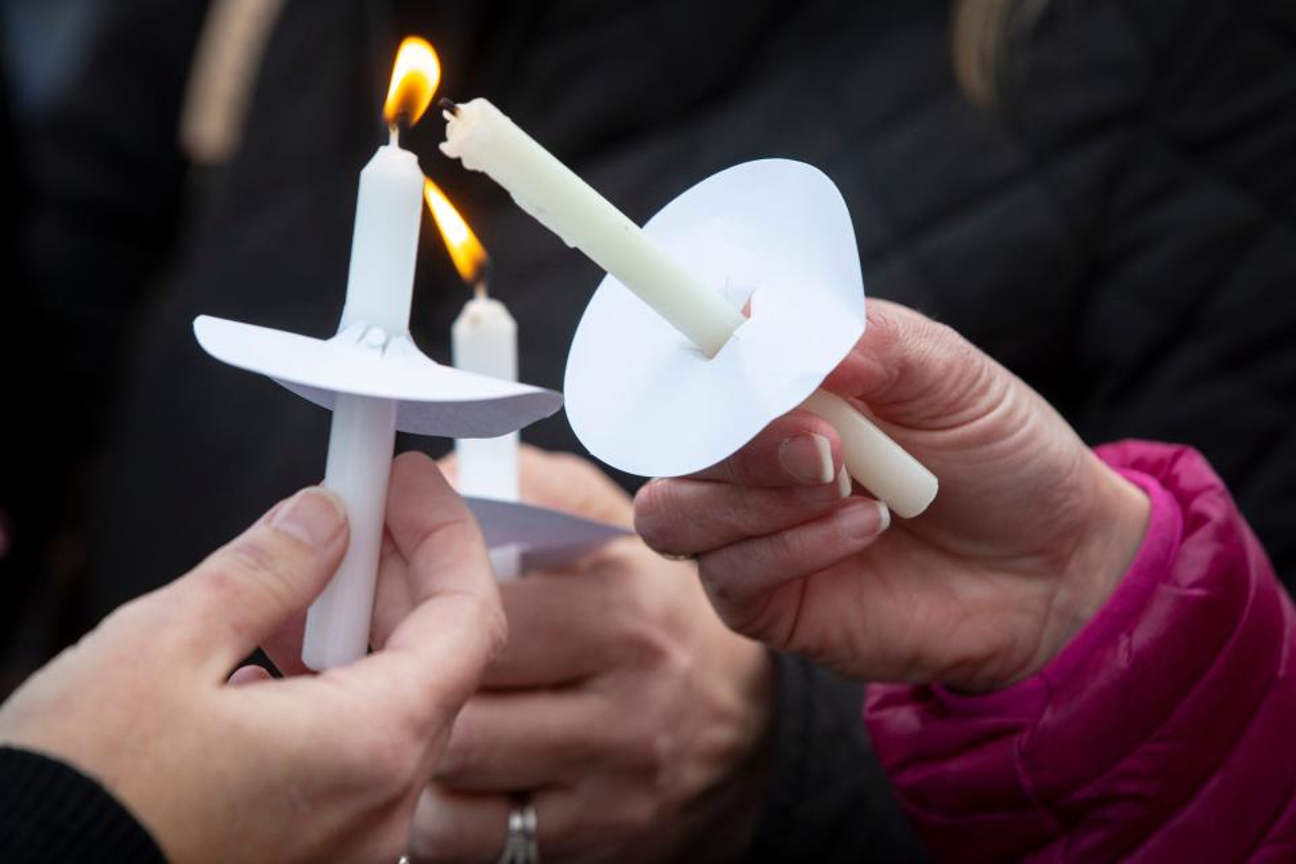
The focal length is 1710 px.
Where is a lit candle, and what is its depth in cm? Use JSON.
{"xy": [371, 326], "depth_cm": 35.2}
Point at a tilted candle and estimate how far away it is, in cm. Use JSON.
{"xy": [660, 281], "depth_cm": 33.8}
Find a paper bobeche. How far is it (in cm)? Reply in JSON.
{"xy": [380, 377], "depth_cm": 33.0}
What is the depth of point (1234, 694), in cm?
42.6
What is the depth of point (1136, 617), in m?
0.427
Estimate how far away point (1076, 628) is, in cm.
44.1
